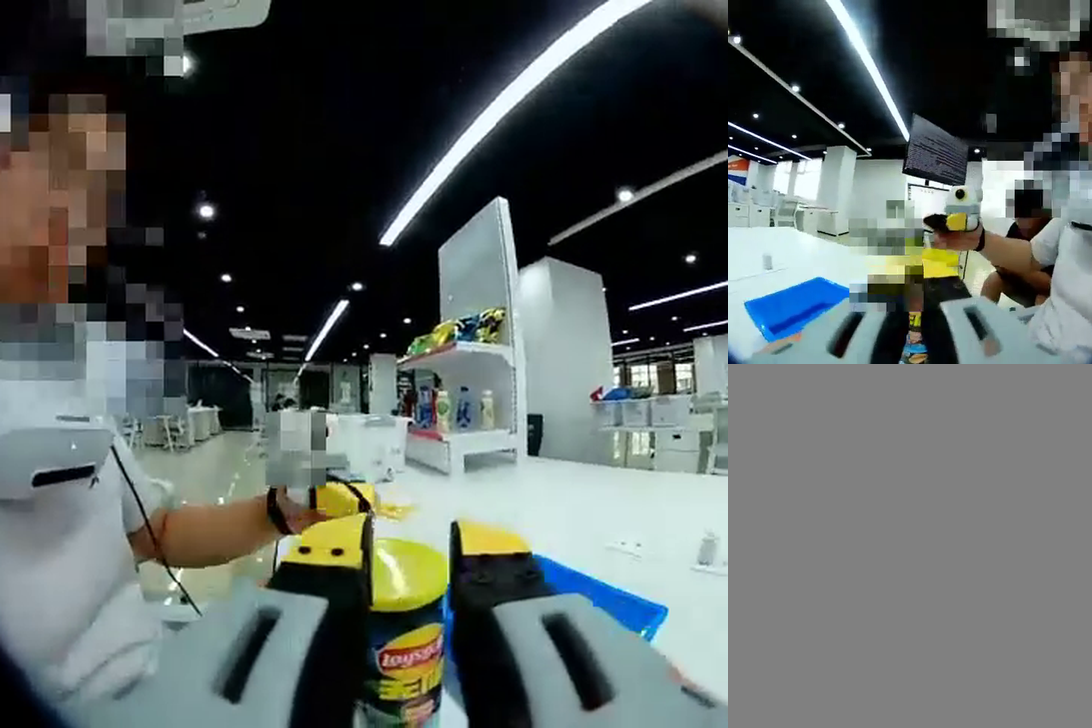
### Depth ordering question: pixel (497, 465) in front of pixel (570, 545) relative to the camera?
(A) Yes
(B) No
B

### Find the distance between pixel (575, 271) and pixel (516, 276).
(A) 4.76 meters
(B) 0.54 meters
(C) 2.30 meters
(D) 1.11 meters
C

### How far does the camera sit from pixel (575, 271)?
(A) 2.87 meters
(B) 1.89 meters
A

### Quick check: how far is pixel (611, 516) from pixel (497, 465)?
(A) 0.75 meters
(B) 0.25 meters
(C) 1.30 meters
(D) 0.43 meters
A

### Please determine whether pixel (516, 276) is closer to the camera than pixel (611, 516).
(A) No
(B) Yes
A

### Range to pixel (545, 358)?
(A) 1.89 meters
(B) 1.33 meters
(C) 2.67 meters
C

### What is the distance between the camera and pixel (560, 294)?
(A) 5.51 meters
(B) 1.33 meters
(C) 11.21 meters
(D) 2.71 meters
D

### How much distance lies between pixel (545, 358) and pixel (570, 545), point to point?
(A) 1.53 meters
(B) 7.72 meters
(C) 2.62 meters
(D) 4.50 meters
C

